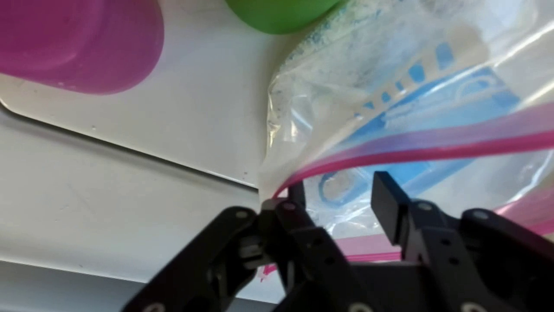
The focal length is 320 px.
Query: farther from camera: point x=333, y=282 or point x=111, y=125?
Result: Point x=111, y=125
Query: Work out how far point x=206, y=297 is from the camera's viewpoint. In cm, please.
Result: Around 8.2 cm
Query: Find the distance between point x=159, y=195 and the camera. In cm, please.
Result: Around 21.2 cm
Query: Any idea how far point x=177, y=123 is from point x=254, y=240? In cm, please.
Result: Around 11.8 cm
Query: Does the camera see point x=177, y=123 from a shorter distance than point x=254, y=240?
Result: No
Query: What's the distance from my viewpoint to point x=333, y=136? In cm, please.
Result: Around 18.4 cm
Query: How much distance lies between point x=111, y=125 and point x=333, y=282, point to point? In cm, please.
Result: Around 17.1 cm
